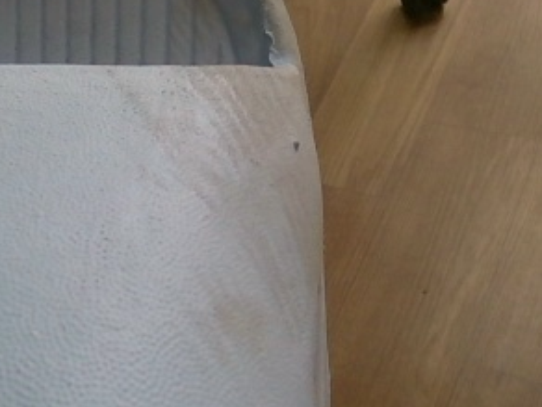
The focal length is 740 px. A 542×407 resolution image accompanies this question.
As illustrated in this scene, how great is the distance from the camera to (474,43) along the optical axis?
76.9 cm

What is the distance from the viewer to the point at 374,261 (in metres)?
0.65

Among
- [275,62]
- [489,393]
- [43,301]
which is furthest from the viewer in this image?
[489,393]

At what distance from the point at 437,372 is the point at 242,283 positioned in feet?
1.78

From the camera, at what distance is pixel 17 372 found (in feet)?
0.20

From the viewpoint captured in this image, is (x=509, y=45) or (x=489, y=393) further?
(x=509, y=45)

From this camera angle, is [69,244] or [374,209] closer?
[69,244]

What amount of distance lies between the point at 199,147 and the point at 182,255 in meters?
0.01

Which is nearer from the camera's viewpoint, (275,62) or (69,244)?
(69,244)

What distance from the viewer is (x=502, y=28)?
0.77m

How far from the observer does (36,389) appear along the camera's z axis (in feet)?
0.19

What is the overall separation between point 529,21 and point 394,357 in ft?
1.25

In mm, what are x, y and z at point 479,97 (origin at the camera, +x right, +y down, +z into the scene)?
(194, -97, 728)

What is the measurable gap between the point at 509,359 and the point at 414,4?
0.39 m

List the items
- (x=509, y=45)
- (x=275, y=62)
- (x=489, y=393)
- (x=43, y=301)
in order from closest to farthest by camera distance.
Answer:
(x=43, y=301), (x=275, y=62), (x=489, y=393), (x=509, y=45)

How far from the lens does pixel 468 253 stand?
25.01 inches

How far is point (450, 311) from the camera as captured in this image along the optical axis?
609mm

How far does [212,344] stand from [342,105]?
70.4 centimetres

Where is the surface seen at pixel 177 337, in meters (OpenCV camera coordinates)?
(-0.008, 0.012, 0.065)

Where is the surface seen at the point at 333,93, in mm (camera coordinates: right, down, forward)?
(61, -108, 769)

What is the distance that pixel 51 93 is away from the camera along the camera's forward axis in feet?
0.24

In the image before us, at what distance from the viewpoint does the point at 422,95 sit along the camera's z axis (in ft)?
2.44
